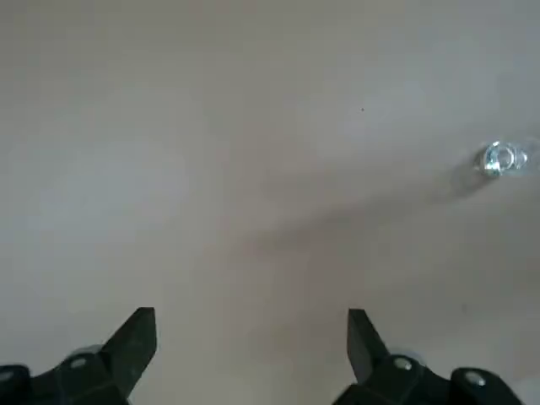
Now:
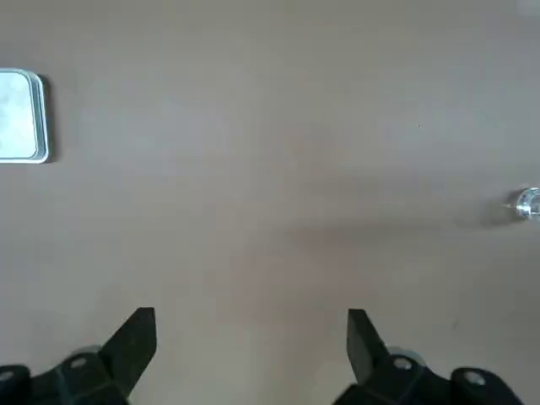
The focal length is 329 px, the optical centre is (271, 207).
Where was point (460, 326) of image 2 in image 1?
[466, 307]
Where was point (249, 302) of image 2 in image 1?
[233, 351]
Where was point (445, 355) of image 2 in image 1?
[460, 344]
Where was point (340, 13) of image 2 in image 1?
[246, 11]
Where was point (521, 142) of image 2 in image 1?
[469, 100]
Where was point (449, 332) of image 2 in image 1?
[457, 318]
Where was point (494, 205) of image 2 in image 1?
[462, 171]
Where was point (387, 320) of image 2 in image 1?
[389, 324]
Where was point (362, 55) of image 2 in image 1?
[282, 49]
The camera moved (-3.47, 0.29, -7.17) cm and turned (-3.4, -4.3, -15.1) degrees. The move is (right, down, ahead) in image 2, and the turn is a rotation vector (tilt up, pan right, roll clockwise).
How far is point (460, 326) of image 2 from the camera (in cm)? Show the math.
Same point in image 1: (466, 307)
Lens distortion: small
Corrected for the turn = (466, 307) rotated by (3.4, 4.3, 15.1) degrees = (464, 342)
Disparity in y = 342 - 326 = 16 px
Pixels from centre = 342 - 207 = 135 px
Depth = (focal length * move down - pixels from centre * move ahead) / disparity = (329 * 0.29 - 135 * (-7.17)) / 16 = (95.41 - (-967.95)) / 16 = 1063.36 / 16 = 66.5 cm
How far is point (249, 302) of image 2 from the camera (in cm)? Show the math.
Same point in image 1: (233, 351)
Lens distortion: small
Corrected for the turn = (233, 351) rotated by (3.4, 4.3, 15.1) degrees = (226, 316)
Disparity in x = 226 - 249 = -23 px
Pixels from centre = 226 - 271 = -45 px
Depth = (focal length * move right - pixels from centre * move ahead) / disparity = (329 * (-3.47) - (-45) * (-7.17)) / (-23) = (-1141.63 - 322.65) / (-23) = -1464.28 / (-23) = 63.7 cm
